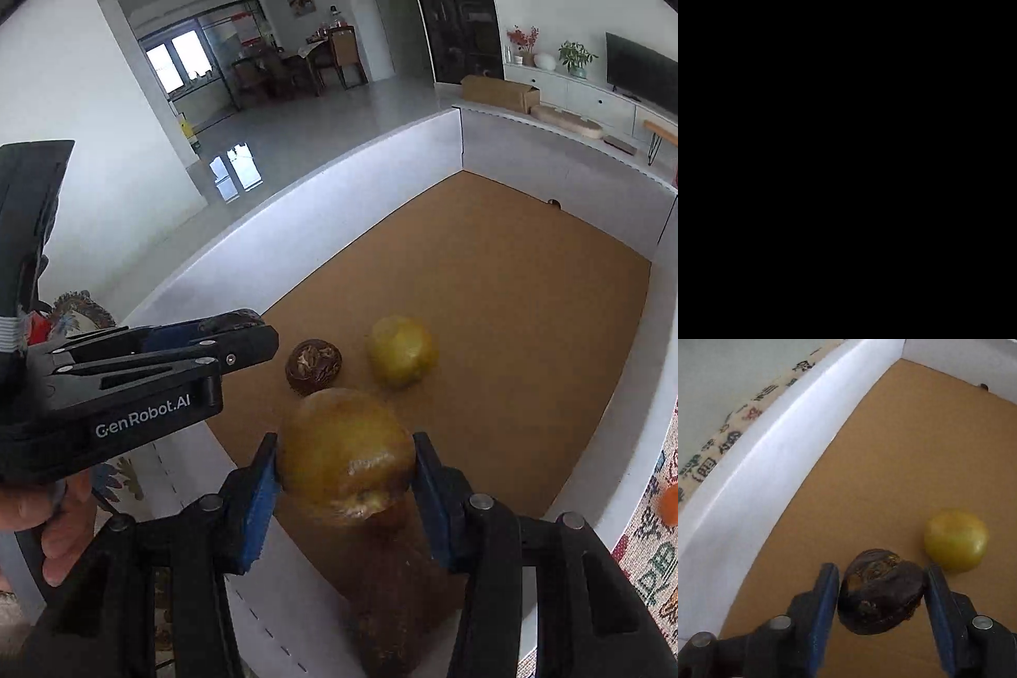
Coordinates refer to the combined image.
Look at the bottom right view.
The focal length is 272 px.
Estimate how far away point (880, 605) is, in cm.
10.2
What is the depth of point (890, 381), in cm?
35.2
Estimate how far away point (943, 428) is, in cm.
31.2
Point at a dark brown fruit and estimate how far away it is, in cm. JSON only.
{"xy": [881, 597], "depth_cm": 10.3}
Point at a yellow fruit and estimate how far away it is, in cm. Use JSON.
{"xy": [955, 540], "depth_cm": 18.9}
